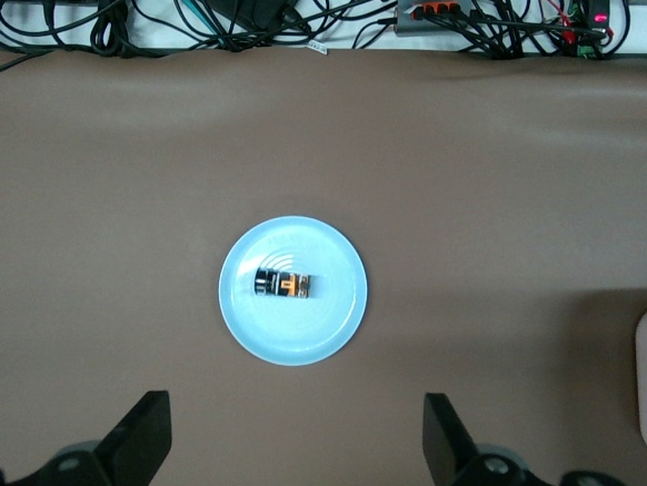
Check whether the light blue plate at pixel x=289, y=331 sits less than 0.7 metres away from the jaw tips. (Y/N)
Y

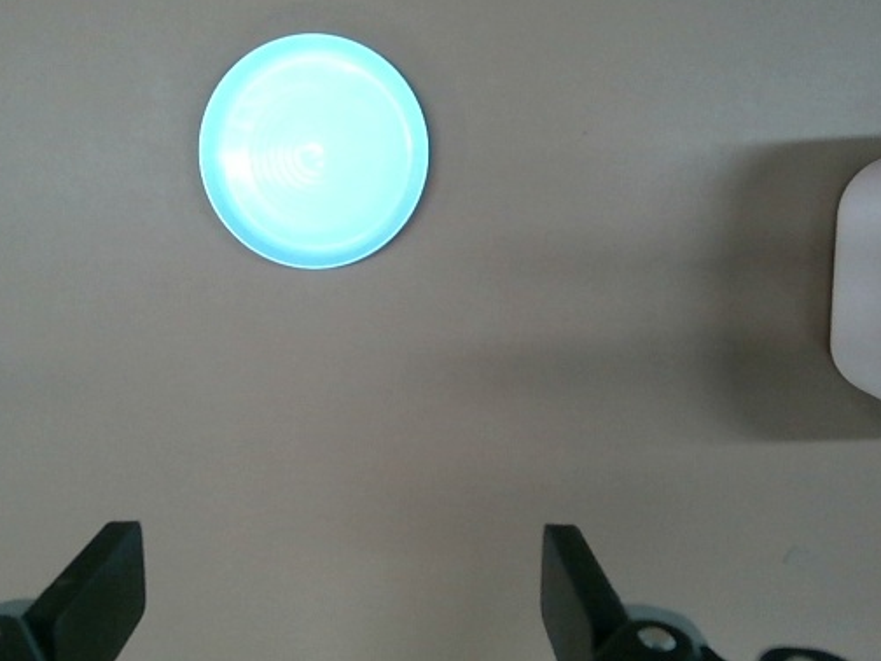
Check whether the light blue plate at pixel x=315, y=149 sits less than 0.9 metres away from the jaw tips. (Y/N)
Y

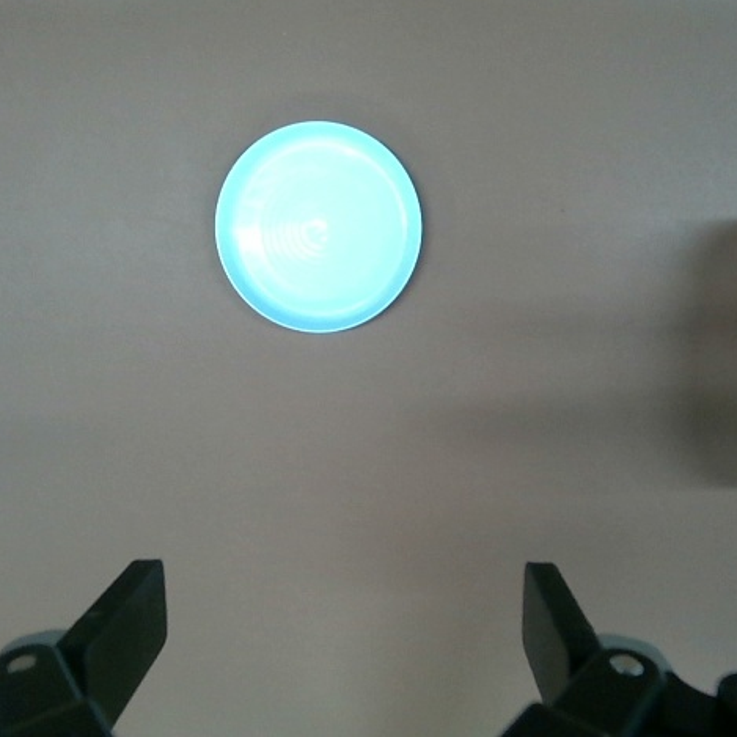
Check whether the light blue plate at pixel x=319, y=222 sits less than 1 metre away from the jaw tips. (Y/N)
Y

